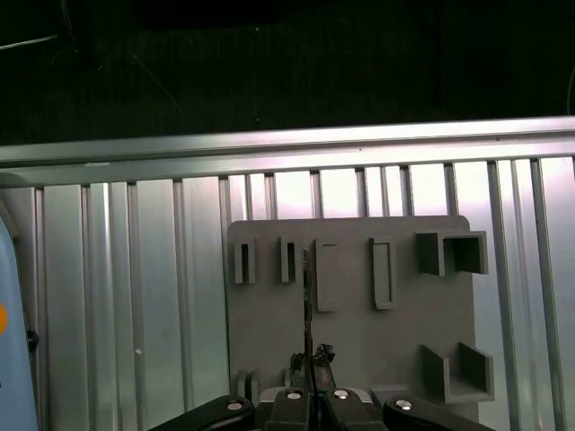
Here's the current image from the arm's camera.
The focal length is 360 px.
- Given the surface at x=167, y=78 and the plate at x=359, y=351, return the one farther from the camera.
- That's the surface at x=167, y=78.
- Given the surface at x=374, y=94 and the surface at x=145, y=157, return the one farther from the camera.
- That's the surface at x=374, y=94.
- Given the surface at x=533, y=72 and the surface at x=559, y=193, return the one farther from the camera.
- That's the surface at x=533, y=72.
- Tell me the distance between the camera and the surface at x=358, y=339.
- That's 29.7 cm.
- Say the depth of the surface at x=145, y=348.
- Roughly 29.9 cm.
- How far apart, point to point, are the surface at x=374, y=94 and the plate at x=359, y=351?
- Close to 102.8 cm.
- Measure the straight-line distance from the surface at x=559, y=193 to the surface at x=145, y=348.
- The distance is about 38.7 cm.
